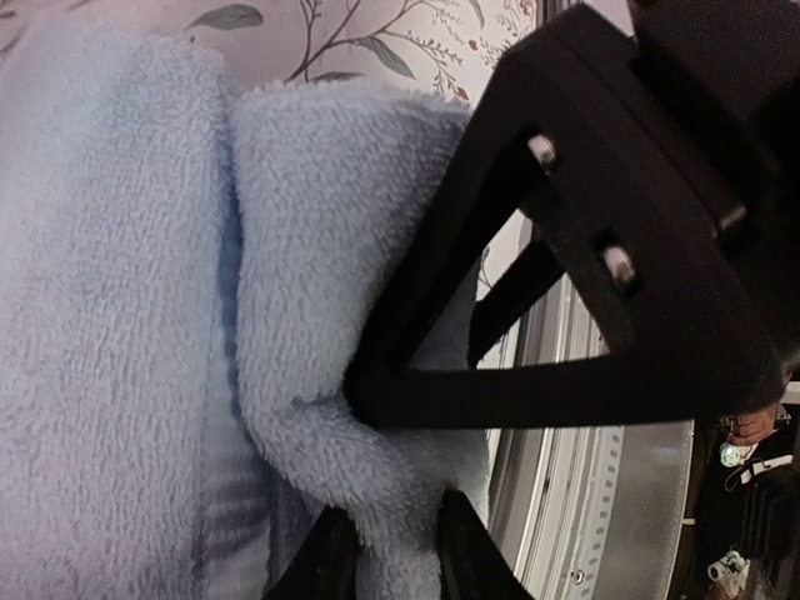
1. on the wrist cam picture how far up or down is the fluffy blue towel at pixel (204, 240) from where the fingers aim
(Unit: cm) Leave out the unit. Positive means up.
5.9
2. Would the gripper still be short of the fluffy blue towel after advancing 1 cm in the direction it points?
yes
3. Would you need to slide right to line up with the fluffy blue towel?
no
